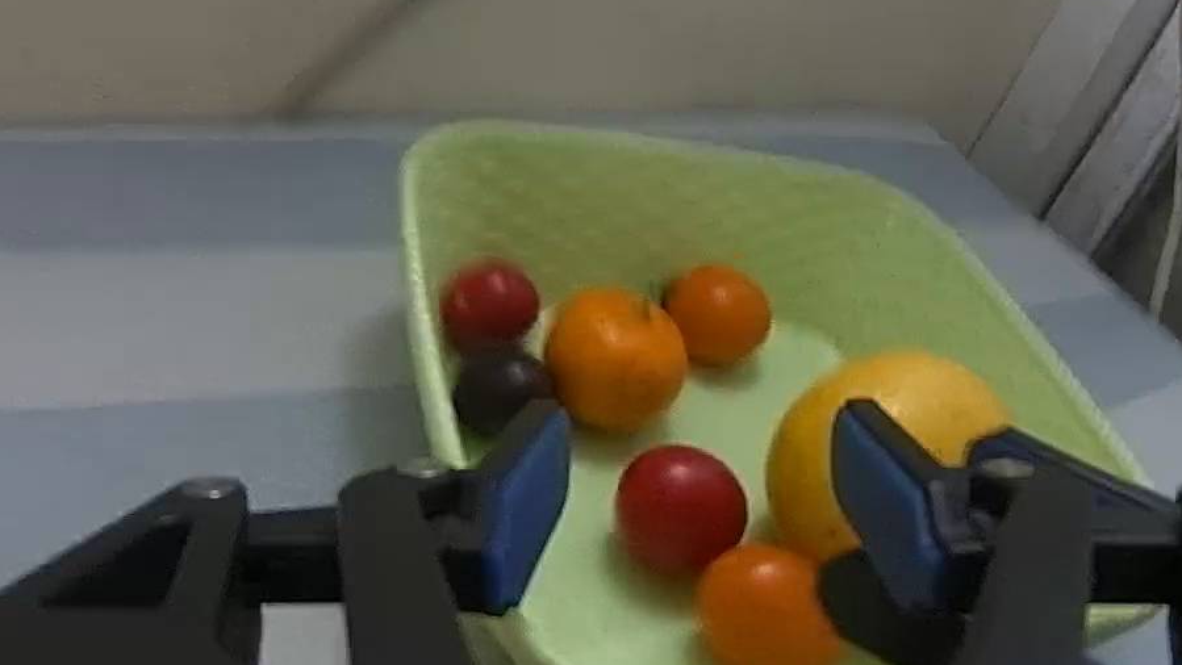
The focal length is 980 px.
Euclidean the dark tomato at column 680, row 505–the small orange at column 614, row 350 (cm) = 4.5
width (the small orange at column 614, row 350) (cm) = 3.5
